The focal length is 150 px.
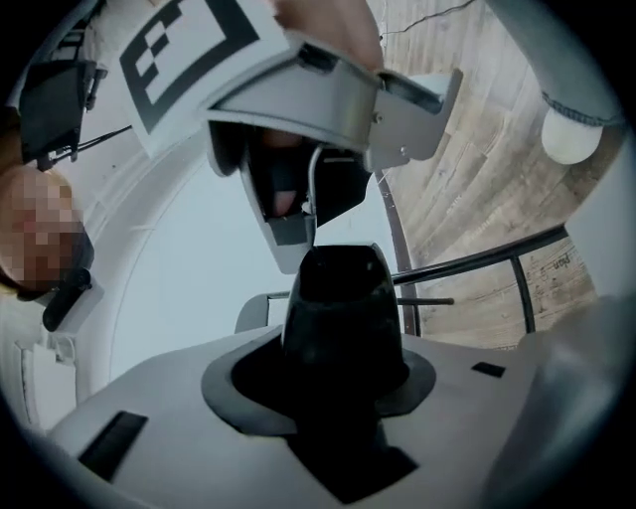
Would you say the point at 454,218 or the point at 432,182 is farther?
the point at 432,182

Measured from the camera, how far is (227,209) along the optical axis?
3.410ft

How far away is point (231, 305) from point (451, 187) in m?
1.082

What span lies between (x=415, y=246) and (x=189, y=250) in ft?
4.599

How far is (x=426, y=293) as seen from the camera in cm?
54.8

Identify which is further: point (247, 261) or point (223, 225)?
point (223, 225)

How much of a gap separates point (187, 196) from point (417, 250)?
1991 mm

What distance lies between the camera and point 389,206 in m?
0.911

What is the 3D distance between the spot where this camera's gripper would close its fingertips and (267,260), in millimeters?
743

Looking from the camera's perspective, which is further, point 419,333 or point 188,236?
point 188,236

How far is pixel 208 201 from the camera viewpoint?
111.5 centimetres

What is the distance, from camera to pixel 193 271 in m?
0.779

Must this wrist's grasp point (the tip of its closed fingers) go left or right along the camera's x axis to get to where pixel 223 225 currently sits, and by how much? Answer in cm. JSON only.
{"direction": "left", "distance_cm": 68.5}

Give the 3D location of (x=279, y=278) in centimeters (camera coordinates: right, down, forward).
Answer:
(-19.6, 13.1, 74.2)

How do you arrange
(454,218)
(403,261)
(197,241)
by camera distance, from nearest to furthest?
(454,218) < (403,261) < (197,241)

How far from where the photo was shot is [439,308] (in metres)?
0.458

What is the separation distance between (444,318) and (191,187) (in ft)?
7.384

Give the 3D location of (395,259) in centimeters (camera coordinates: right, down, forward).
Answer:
(40.0, 3.6, 73.2)

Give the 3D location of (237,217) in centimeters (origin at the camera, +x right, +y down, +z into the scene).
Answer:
(-58.4, -25.8, 98.6)

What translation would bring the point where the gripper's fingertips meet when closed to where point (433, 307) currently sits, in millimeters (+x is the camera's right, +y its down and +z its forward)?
(454, 166, 384)

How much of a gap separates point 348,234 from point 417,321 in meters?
0.572

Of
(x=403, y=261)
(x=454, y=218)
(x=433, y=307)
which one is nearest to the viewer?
(x=454, y=218)

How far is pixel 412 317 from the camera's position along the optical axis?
22.95 inches

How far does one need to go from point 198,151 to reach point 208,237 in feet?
7.371

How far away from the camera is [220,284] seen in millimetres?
734

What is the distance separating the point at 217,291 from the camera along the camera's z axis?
0.714 meters

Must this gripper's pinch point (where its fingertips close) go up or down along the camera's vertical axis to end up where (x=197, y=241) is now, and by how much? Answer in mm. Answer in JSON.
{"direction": "up", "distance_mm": 139}
